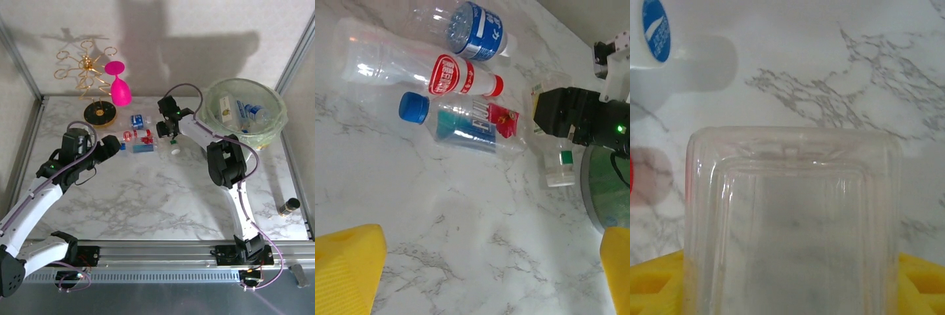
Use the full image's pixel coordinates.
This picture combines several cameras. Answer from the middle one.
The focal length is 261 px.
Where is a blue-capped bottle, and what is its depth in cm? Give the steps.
Pixel: (468, 124)
Edge pixels: (458, 146), (470, 96)
Apparent size = sqrt((470 - 458)^2 + (146 - 96)^2) = 51 px
Real size ≈ 6.0 cm
Depth = focal length * real size / apparent size = 261 * 6.0 / 51 = 30.7 cm
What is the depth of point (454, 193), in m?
0.321
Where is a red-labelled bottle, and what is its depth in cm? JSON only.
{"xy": [448, 73], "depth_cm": 28.1}
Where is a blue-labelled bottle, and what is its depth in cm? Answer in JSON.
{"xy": [476, 30], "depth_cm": 30.8}
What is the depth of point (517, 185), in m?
0.386
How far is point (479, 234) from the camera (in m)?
0.333
